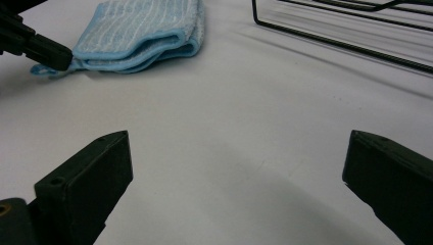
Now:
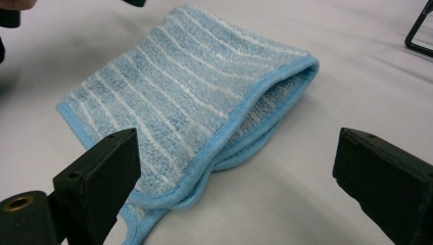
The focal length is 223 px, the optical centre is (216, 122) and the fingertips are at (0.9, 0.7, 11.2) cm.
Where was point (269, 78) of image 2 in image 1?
[145, 36]
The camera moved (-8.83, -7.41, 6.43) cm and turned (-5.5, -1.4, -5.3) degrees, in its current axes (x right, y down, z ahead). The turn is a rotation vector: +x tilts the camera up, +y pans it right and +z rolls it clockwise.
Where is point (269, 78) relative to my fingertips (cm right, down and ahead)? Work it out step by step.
In image 1: (145, 36)
Lens distortion: small
Corrected for the turn = (145, 36) rotated by (5.5, 1.4, 5.3) degrees = (157, 5)
Parallax in x = 157 - 269 = -112 px
Pixels from centre = 157 - 216 = -59 px
Depth = (focal length × move right - pixels from centre × move ahead) / parallax = (223 × (-8.83) - (-59) × 6.43) / (-112) = (-1969.09 - (-379.37)) / (-112) = -1589.72 / (-112) = 14.2 cm
Right of the camera = (x - centre x) × depth / focal length = (269 - 216) × 14.2 / 223 = 3.4 cm
Down from the camera = (y - centre y) × depth / focal length = (78 - 122) × 14.2 / 223 = -2.8 cm
From the fingertips = (right, down, depth) - fingertips = (3.4, -2.8, 14.2) - (0.9, 0.7, 11.2) = (2.5, -3.5, 3.0) cm
Between the fingers? no
